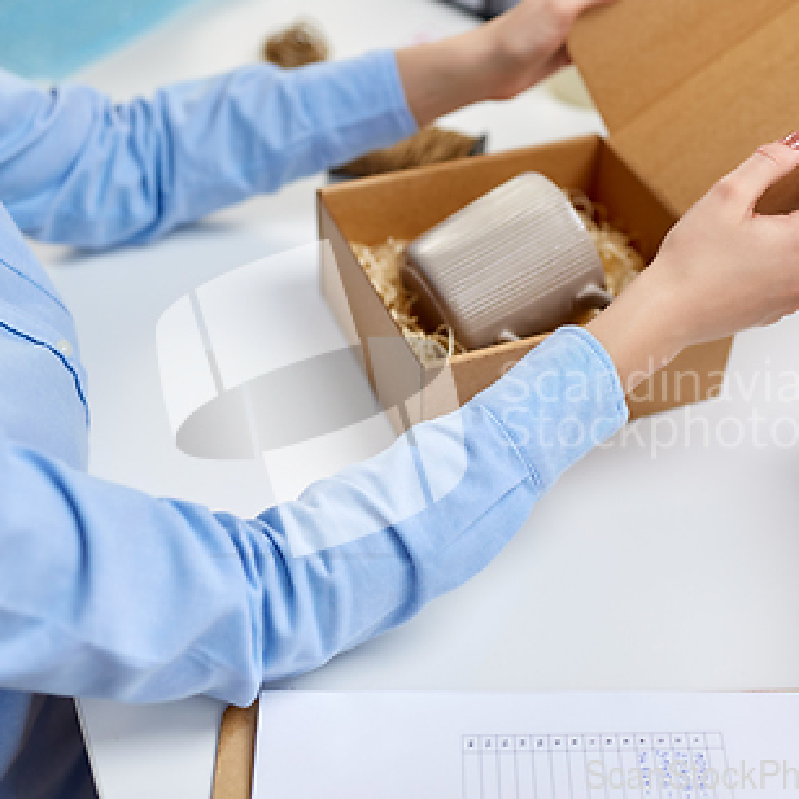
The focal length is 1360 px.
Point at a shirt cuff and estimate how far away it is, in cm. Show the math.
Position in the image: (559, 403)
Edge pixels: (525, 460), (595, 338)
Size in the image = √((595 − 525)² + (460 − 338)²) = 141 px
True size ≈ 6.6 cm
Distance from the camera = focal length × true size ÷ size in the image = 1360 × 6.6 ÷ 141 = 63.7 cm
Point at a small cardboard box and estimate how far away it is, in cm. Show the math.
Position in the image: (444, 198)
Edge pixels: (325, 265), (730, 343)
Size in the image = √((730 − 325)² + (343 − 265)²) = 412 px
True size ≈ 23.6 cm
Distance from the camera = focal length × true size ÷ size in the image = 1360 × 23.6 ÷ 412 = 77.9 cm
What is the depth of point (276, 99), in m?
0.85
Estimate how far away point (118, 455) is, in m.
0.72
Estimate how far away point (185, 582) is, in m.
0.58
